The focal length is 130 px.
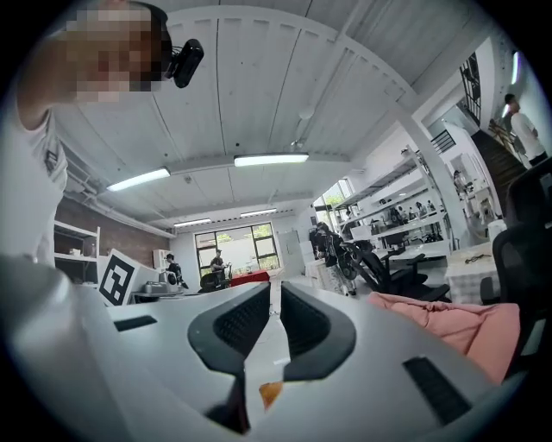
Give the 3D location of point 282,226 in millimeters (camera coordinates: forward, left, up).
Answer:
(5541, -274, -354)

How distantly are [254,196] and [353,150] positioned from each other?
284.7 cm

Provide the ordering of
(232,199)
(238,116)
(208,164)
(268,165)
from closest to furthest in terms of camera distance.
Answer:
(238,116)
(208,164)
(268,165)
(232,199)

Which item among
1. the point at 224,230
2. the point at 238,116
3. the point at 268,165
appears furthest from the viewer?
the point at 224,230

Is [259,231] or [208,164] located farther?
[259,231]

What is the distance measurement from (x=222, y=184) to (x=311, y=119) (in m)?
2.235

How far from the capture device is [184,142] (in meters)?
1.510

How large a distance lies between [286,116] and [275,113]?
0.588 feet

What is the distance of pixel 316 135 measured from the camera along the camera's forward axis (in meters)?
1.990

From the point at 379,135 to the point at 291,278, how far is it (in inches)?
199.96

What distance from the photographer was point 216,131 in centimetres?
154.3

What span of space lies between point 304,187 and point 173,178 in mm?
3471

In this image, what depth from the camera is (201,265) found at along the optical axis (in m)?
4.414

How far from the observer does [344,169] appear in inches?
117.45

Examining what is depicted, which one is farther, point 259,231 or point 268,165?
point 259,231

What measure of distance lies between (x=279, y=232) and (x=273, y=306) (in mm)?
3157

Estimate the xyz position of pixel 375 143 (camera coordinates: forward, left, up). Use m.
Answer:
(1.997, -1.969, 1.477)

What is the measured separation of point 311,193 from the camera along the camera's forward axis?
439.1 cm

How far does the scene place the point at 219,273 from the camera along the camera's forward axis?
4.579ft

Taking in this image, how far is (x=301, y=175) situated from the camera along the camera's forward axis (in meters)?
3.243

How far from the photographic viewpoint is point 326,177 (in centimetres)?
354.1

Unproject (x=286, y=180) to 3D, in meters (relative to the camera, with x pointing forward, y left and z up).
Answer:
(3.336, -0.281, 0.985)

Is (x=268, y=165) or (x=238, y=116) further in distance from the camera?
(x=268, y=165)
